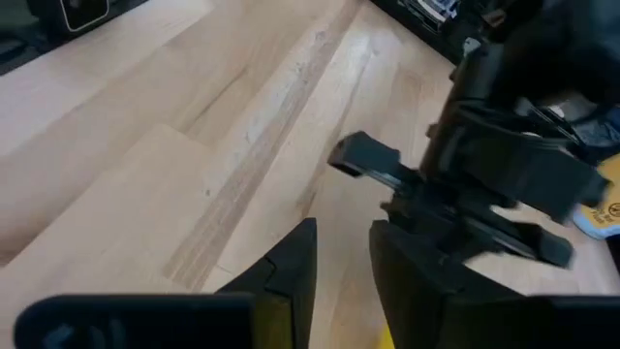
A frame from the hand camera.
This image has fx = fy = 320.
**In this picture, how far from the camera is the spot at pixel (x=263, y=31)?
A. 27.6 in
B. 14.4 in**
B. 14.4 in

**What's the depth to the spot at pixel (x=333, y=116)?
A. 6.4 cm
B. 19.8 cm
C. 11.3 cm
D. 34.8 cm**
D. 34.8 cm

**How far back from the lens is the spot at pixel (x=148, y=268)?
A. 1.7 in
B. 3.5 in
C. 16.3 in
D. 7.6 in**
D. 7.6 in

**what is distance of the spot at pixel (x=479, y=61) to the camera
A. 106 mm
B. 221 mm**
B. 221 mm

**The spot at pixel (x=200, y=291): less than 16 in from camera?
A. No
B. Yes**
B. Yes

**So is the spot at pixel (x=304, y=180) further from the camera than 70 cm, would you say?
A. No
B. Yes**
A. No

